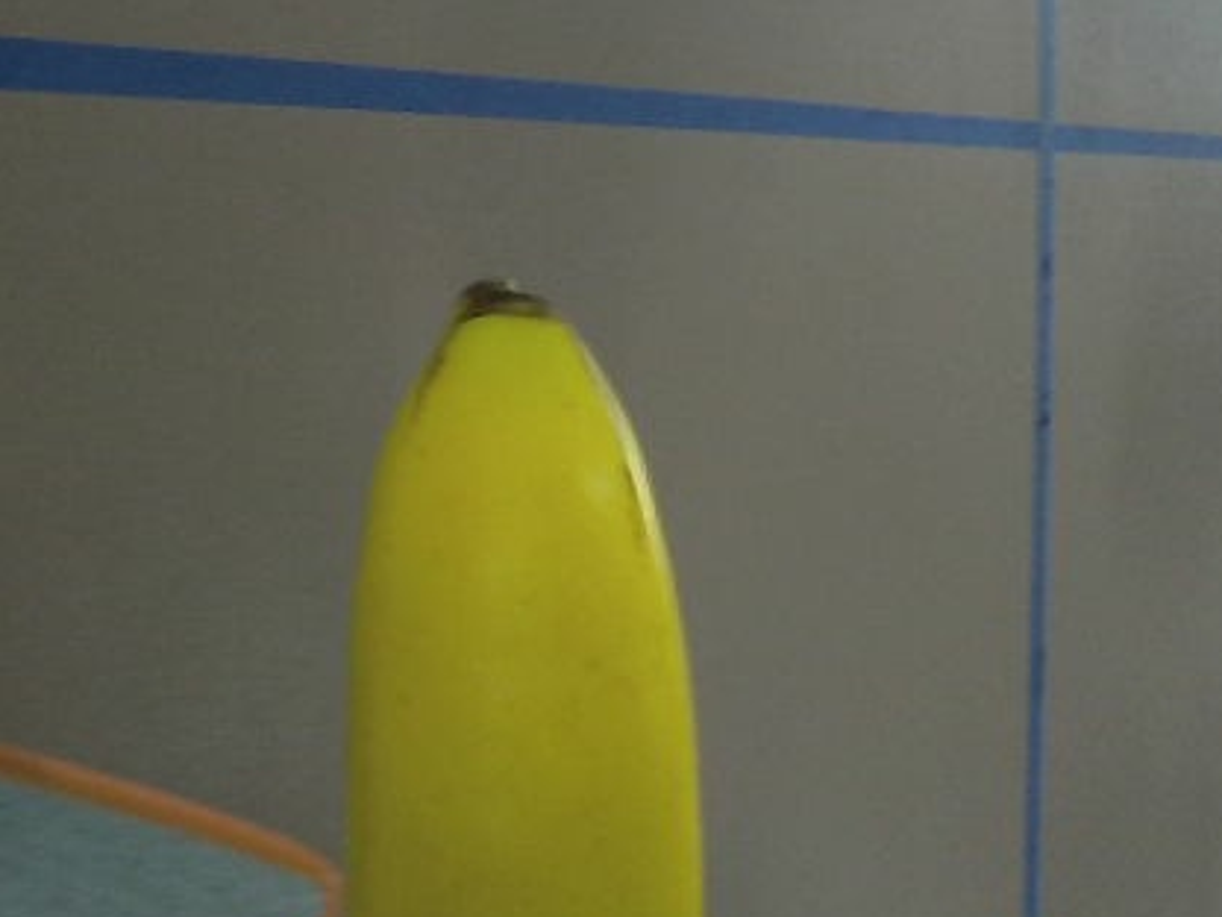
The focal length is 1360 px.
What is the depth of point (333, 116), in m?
0.305
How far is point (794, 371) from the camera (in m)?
0.409
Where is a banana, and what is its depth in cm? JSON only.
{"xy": [521, 703], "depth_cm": 13.6}
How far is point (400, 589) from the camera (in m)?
0.146
